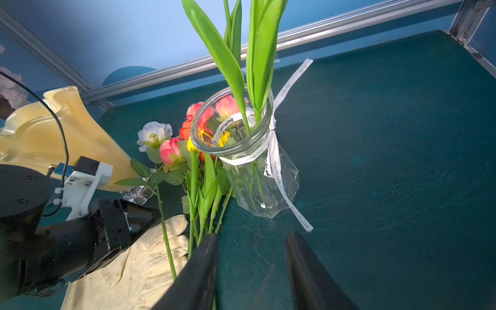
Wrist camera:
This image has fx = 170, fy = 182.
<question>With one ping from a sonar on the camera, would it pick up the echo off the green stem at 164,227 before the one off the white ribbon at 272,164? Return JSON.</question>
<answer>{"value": "no"}</answer>
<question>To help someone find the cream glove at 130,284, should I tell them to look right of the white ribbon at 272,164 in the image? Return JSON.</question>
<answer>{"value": "no"}</answer>
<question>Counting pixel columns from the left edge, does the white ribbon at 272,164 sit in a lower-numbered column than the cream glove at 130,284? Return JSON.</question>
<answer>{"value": "no"}</answer>
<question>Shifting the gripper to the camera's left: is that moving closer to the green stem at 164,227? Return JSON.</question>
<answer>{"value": "yes"}</answer>
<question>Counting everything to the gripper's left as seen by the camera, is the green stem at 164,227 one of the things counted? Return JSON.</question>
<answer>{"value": "yes"}</answer>
